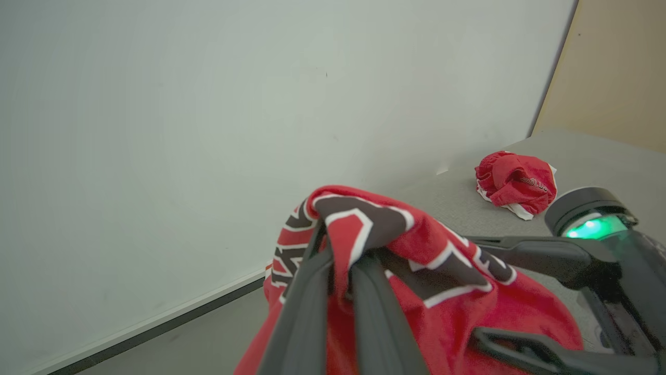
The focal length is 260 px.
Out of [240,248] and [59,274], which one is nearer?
[59,274]

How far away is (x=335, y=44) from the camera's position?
0.614m

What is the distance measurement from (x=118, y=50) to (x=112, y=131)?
14.1 cm

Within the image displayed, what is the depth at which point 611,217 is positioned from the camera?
0.140m

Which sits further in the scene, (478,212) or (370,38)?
(370,38)

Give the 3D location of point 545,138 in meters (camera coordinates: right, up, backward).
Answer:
(0.768, 0.219, -0.901)

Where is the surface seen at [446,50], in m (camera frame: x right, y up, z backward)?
(0.371, 0.487, -0.822)

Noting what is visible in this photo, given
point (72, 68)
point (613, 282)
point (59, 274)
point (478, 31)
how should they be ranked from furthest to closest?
point (478, 31)
point (59, 274)
point (72, 68)
point (613, 282)

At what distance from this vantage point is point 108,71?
412 millimetres

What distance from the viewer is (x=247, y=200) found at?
66.7 cm

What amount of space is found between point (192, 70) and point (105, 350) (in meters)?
0.717

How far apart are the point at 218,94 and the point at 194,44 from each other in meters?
0.096

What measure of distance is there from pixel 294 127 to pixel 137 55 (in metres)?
0.338

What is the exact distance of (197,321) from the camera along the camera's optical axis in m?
0.725

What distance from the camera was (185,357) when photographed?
639 millimetres

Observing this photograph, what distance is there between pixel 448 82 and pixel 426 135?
0.644ft

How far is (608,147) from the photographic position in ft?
2.650

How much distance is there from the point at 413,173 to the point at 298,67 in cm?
62.8

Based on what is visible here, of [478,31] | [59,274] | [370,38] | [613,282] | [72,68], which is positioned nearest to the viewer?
[613,282]

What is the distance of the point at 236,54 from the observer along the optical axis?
20.02 inches

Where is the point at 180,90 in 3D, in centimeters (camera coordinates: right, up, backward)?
(-29.7, 20.8, -48.3)

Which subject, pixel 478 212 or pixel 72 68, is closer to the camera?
pixel 72 68

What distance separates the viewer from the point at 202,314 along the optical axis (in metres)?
0.739
